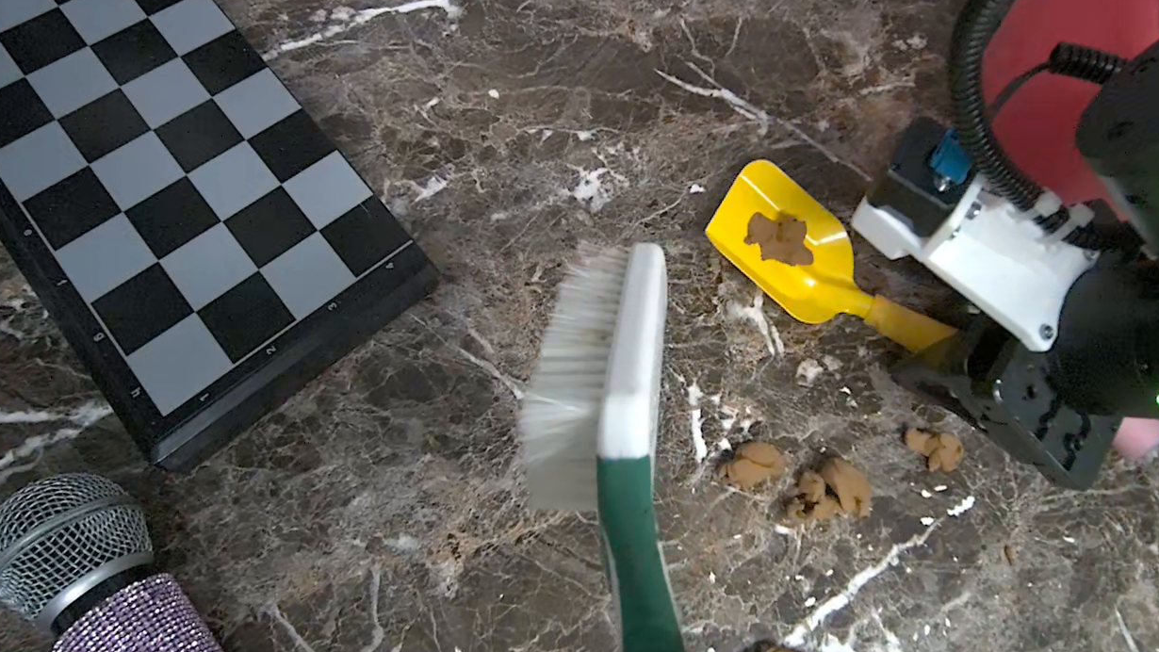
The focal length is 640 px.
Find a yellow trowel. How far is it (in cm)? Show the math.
Location: (775, 231)
Edges: (791, 316), (851, 249)
Size in the image = sqrt((851 - 791)**2 + (316 - 249)**2) = 90 px
Real size ~ 5.3 cm
Depth = focal length * real size / size in the image = 640 * 5.3 / 90 = 37.7 cm
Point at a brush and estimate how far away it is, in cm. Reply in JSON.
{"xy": [593, 392], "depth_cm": 13.2}
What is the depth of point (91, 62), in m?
0.325
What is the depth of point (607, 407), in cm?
12.4
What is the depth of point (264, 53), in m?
0.376
